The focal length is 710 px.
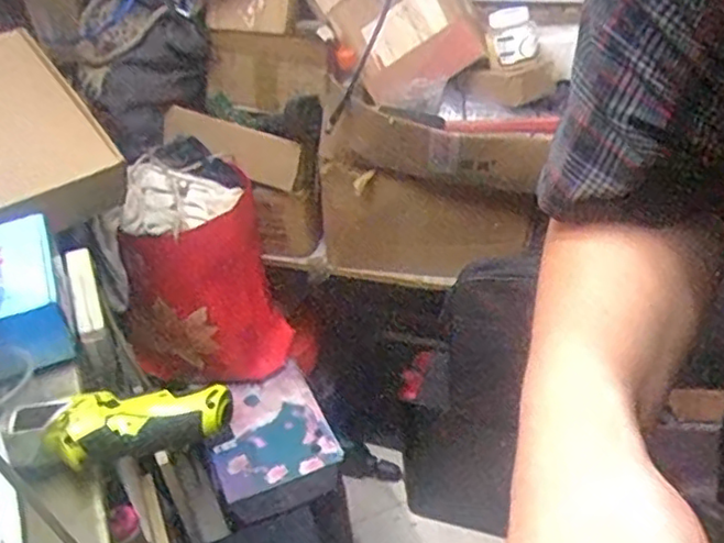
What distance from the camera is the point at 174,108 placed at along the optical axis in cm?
144.3

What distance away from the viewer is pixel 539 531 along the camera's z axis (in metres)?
0.254

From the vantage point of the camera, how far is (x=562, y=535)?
0.813ft

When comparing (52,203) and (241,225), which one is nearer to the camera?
(52,203)

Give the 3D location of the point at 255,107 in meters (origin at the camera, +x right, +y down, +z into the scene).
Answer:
(-0.202, -0.313, 1.358)

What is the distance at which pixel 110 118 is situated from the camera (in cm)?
137.8

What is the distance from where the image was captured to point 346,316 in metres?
1.636

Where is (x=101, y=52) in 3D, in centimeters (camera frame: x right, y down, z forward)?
(-57.5, -48.5, 157.6)

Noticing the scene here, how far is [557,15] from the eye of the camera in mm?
1127

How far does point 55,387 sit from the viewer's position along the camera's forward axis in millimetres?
695

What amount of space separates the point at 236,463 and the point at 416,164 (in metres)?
0.587

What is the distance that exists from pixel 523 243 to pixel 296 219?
475 millimetres

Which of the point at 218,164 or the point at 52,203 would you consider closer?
the point at 52,203

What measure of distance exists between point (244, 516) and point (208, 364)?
349 mm

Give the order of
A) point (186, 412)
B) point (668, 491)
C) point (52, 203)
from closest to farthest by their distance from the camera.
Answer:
point (668, 491) < point (186, 412) < point (52, 203)

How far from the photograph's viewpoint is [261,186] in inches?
52.57

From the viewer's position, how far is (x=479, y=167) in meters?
1.069

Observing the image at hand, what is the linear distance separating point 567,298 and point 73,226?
86.3cm

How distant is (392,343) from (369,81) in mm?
788

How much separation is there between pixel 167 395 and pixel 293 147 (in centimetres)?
82.5

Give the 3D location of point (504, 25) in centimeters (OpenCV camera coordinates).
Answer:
(21.9, -37.9, 109.8)

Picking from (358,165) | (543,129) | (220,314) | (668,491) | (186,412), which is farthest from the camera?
(220,314)

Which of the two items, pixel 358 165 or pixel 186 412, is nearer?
pixel 186 412
